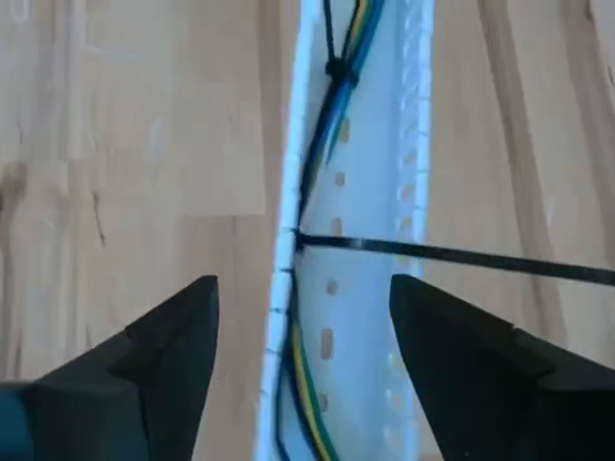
claw tip to the rail at [373, 261] distance ... 0.091m.
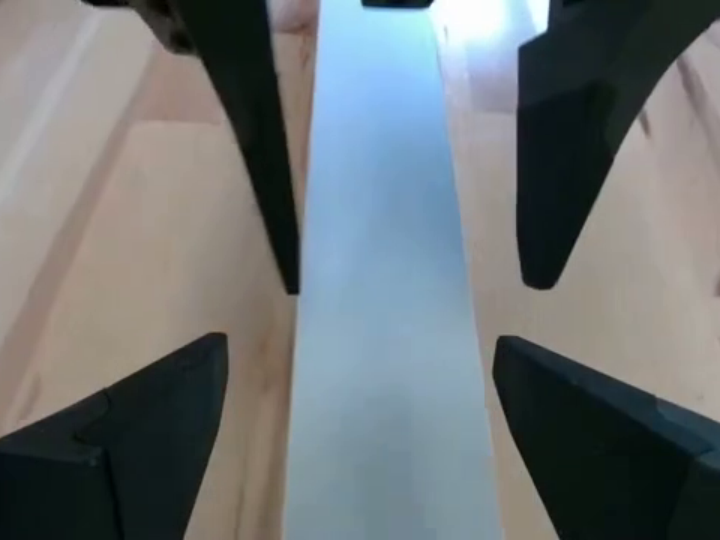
claw tip to the flat white strip at [377, 285] distance ... 0.046m.
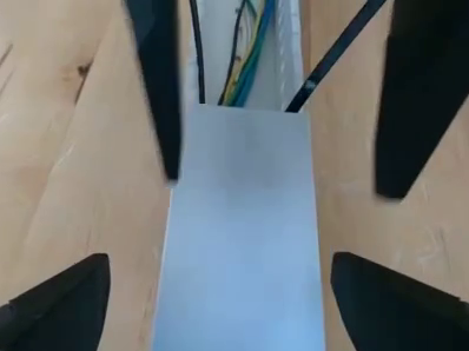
claw tip to the flat white strip distance ... 0.016m.
